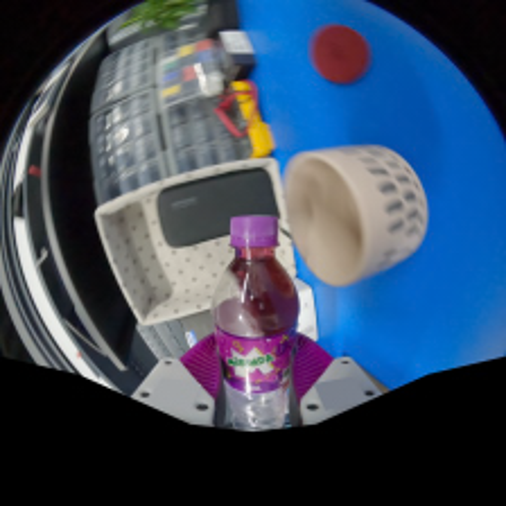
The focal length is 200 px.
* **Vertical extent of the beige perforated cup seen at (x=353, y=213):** 3.6 inches
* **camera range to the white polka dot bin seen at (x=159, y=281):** 15.7 inches
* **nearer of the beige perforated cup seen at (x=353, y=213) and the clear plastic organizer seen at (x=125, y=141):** the beige perforated cup
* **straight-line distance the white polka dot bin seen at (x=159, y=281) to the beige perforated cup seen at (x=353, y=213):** 15.5 inches
